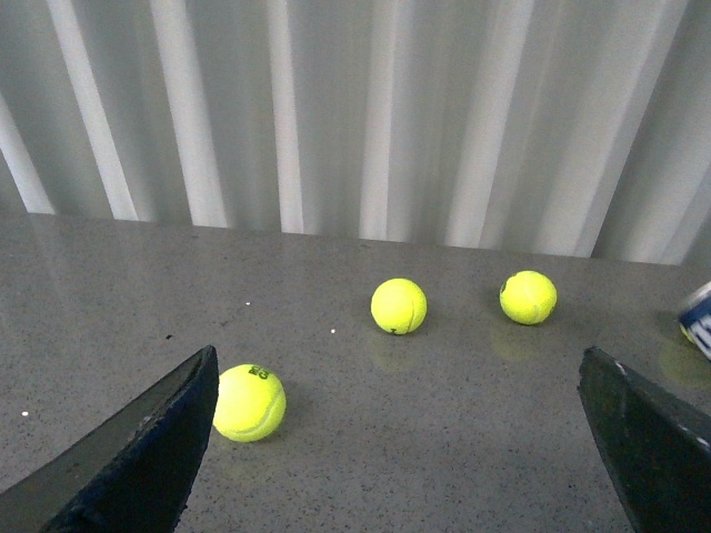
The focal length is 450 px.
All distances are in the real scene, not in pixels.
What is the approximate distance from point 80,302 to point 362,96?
1.564 ft

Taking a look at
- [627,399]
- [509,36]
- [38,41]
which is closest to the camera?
[627,399]

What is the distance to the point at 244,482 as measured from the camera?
36.7 cm

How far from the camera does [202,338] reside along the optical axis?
1.709 feet

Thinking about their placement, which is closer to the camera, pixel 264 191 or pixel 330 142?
pixel 330 142

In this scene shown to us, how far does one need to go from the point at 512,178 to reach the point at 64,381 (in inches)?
25.65

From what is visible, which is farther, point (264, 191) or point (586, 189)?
point (264, 191)

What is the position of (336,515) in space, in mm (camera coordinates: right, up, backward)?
(-15, -192, -348)

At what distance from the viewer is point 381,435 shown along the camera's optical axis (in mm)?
416

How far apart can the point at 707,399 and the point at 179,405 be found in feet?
1.936

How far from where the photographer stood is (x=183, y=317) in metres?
0.552

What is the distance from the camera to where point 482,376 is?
49.0 centimetres

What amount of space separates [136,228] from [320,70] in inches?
16.03

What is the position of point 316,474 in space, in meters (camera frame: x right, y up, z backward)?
(-0.033, -0.172, -0.377)

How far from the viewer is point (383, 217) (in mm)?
739

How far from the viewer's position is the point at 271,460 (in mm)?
387

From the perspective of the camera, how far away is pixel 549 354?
52.8 centimetres

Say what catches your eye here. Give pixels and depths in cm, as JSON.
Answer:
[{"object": "grey table", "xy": [334, 479], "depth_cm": 37.5}, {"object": "ribbed wall", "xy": [334, 111], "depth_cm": 66.8}]
